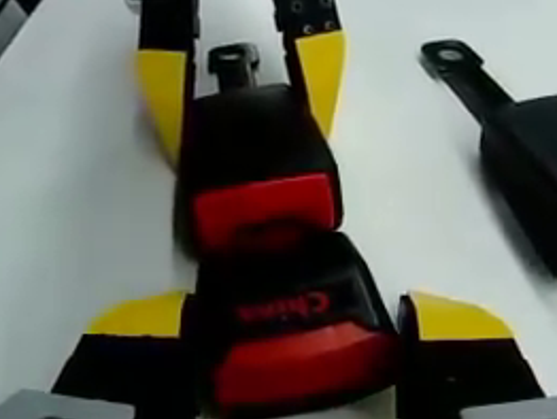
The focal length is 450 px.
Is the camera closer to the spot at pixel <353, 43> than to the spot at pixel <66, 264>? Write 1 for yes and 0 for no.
0
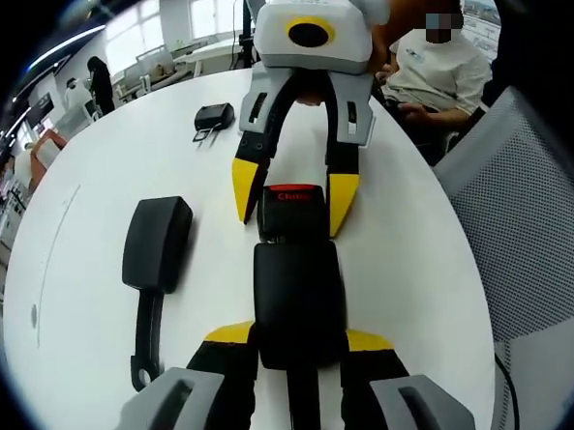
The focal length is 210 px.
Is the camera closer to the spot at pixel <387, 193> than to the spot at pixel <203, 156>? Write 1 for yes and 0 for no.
1
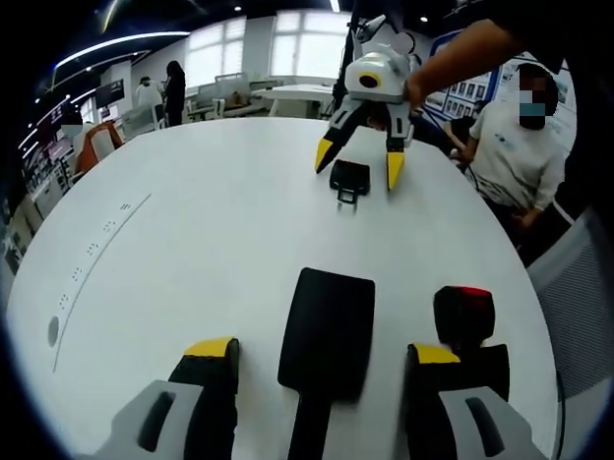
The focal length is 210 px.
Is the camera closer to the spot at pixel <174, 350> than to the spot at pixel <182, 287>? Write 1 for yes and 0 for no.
1
